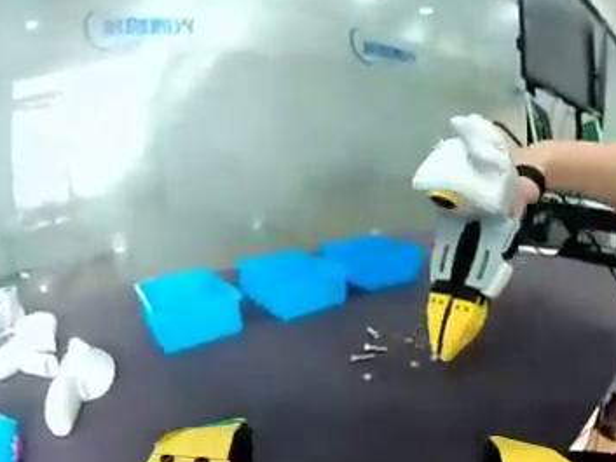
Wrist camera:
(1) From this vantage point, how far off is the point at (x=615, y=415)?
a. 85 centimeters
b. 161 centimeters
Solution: a.
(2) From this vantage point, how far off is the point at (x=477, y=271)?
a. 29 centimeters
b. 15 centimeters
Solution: a.
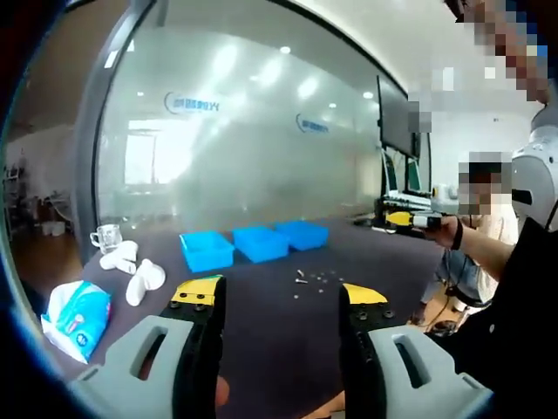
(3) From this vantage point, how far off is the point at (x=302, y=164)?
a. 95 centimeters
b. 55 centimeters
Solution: a.
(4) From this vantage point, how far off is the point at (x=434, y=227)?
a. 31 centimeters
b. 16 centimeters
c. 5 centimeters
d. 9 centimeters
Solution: a.
